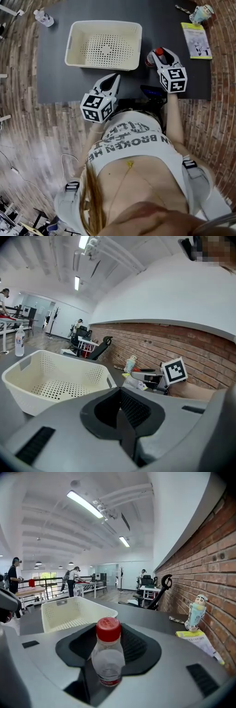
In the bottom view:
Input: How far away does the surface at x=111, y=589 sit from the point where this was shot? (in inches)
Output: around 216.4 in
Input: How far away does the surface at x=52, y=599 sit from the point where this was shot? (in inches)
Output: around 89.6 in
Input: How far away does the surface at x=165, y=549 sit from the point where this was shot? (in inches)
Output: around 39.0 in
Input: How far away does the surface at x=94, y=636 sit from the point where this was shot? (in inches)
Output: around 3.5 in
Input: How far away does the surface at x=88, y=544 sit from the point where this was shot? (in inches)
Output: around 179.3 in
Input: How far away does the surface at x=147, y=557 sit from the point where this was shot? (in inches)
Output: around 167.0 in
